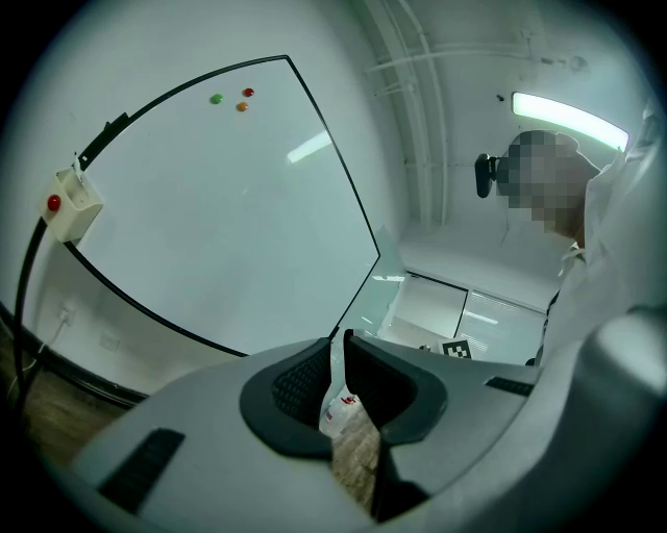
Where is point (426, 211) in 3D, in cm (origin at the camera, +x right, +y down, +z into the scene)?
(142.6, -80.6, 220.3)

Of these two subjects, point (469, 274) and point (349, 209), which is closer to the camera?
point (349, 209)

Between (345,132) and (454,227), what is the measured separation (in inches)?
93.40

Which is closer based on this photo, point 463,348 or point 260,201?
point 463,348

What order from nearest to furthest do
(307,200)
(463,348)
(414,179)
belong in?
1. (463,348)
2. (307,200)
3. (414,179)

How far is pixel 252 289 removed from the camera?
0.491 m

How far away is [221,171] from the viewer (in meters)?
0.337

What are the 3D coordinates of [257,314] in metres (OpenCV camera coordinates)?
(-0.284, 0.190, 0.522)

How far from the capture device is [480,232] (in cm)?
203.5

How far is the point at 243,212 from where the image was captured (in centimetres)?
41.7

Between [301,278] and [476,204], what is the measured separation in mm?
2810

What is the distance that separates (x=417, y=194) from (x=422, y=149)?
85.9cm

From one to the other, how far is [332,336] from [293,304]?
42.4 cm

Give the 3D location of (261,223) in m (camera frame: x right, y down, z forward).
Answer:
(-0.239, -0.127, 0.466)

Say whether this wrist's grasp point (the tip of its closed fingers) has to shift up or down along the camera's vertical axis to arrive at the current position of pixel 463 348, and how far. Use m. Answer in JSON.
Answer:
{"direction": "down", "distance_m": 0.087}

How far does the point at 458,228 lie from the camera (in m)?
2.261

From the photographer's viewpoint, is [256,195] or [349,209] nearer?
[256,195]

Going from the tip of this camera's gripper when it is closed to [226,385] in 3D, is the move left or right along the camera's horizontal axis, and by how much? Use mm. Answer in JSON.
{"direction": "left", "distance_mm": 59}

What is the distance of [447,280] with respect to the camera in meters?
1.884

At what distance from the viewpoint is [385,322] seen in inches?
79.34

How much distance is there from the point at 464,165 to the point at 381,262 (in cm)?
181.4

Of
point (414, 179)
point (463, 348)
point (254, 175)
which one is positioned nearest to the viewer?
point (463, 348)

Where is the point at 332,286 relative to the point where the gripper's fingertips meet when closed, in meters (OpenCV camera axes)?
(-0.023, 0.071, 0.698)

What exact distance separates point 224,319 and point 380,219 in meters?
1.833

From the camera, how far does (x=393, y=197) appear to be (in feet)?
6.483

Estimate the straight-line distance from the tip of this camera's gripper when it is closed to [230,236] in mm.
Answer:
451

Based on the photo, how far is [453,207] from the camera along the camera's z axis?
2.175 metres
